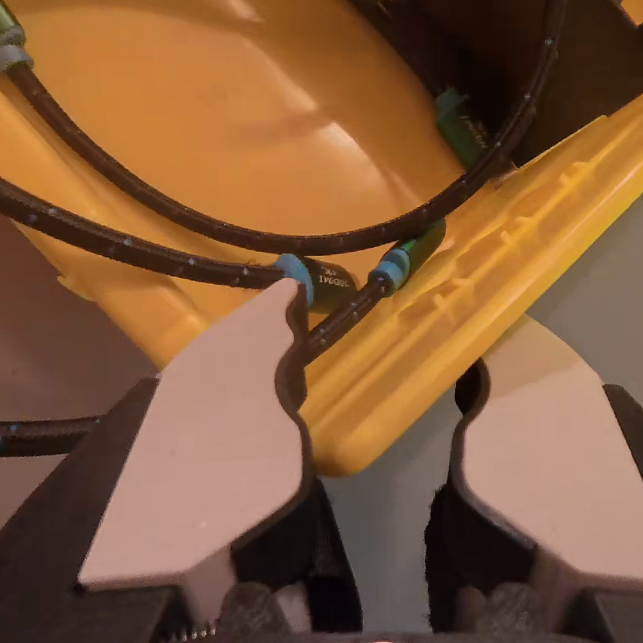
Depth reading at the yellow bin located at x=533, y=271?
Looks like 98 millimetres.
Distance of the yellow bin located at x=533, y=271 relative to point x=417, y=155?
roughly 115 millimetres
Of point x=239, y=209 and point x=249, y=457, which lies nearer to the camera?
Point x=249, y=457 is closer to the camera.
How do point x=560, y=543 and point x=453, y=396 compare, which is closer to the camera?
Point x=560, y=543.
